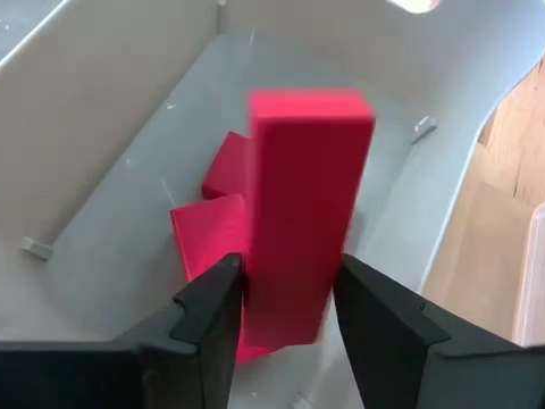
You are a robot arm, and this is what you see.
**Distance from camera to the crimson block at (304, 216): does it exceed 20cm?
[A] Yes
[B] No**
[B] No

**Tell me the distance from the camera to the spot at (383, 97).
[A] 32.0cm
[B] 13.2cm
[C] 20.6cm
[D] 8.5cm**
[C] 20.6cm

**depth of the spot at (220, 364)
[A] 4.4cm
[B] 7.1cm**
[B] 7.1cm

